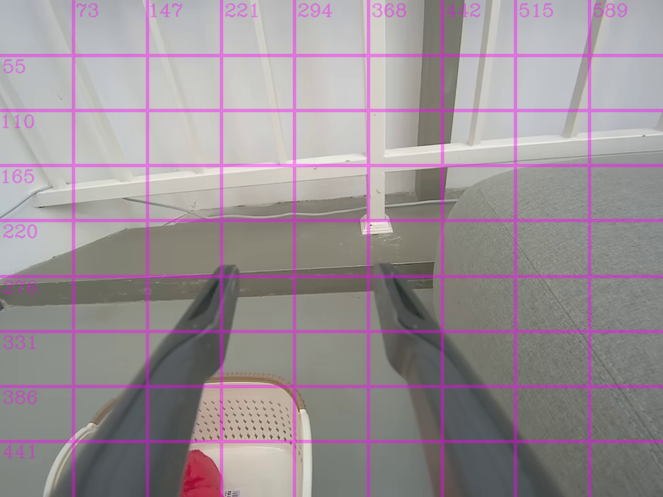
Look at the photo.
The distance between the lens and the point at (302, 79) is 34.7 inches.
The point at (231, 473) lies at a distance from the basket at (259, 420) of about 3.1 inches.
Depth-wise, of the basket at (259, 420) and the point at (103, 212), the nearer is the basket at (259, 420).
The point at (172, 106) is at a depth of 35.6 inches.
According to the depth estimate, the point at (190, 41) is 32.3 inches from the camera.
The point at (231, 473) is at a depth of 18.3 inches.
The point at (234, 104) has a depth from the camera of 35.8 inches.
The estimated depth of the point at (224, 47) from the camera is 32.7 inches.
